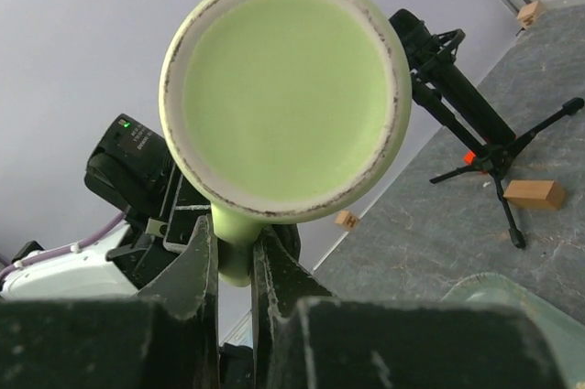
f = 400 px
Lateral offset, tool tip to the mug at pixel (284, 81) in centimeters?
About 1.1 centimeters right.

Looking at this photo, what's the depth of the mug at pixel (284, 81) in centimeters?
Approximately 9.0 centimeters.

